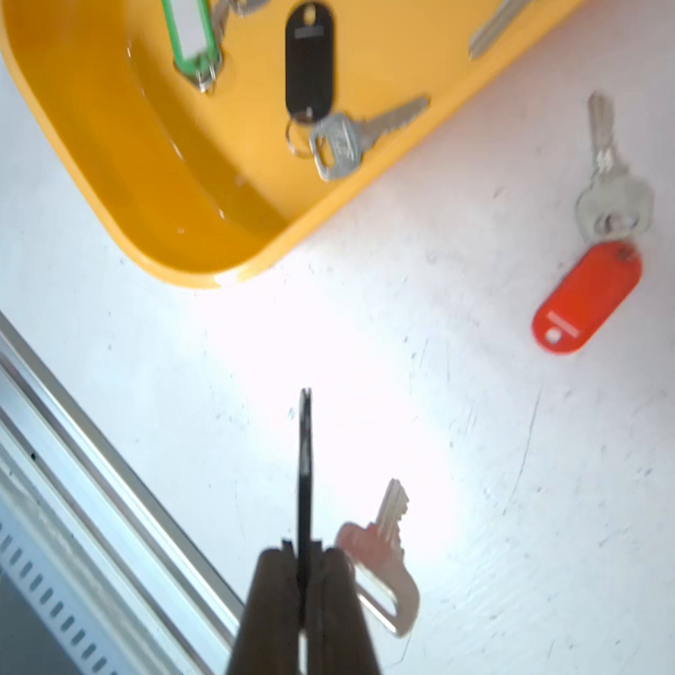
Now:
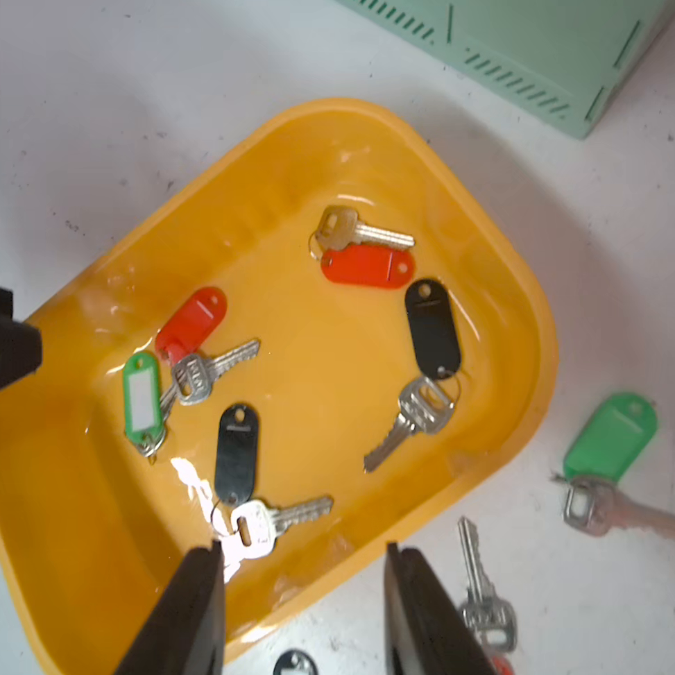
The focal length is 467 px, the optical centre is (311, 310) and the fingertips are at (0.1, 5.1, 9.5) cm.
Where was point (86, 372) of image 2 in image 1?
[117, 3]
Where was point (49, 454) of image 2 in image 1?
[95, 84]
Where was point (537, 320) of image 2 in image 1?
out of view
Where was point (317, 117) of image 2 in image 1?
out of view
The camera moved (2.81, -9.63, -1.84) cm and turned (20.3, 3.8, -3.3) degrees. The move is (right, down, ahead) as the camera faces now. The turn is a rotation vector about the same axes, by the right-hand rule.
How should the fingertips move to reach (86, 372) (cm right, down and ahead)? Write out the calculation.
Same point in image 1: (117, 3)
Lens distortion: small, but non-square pixels can throw off triangulation
Depth ≈ 27.3 cm
Right of the camera ≈ -13.2 cm
Down from the camera ≈ 3.4 cm
Offset = (right, down, depth) - fingertips = (-13.2, 3.4, 27.3) - (0.1, 5.1, 9.5) = (-13.3, -1.7, 17.8) cm
Would the fingertips close on that exact spot? no
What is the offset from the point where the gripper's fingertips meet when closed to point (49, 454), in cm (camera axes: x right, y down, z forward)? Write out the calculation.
Same point in image 1: (95, 84)
Lens distortion: small, but non-square pixels can throw off triangulation
Depth ≈ 25.1 cm
Right of the camera ≈ -14.1 cm
Down from the camera ≈ 7.2 cm
Offset = (right, down, depth) - fingertips = (-14.1, 7.2, 25.1) - (0.1, 5.1, 9.5) = (-14.2, 2.1, 15.6) cm
Would the fingertips close on that exact spot? no
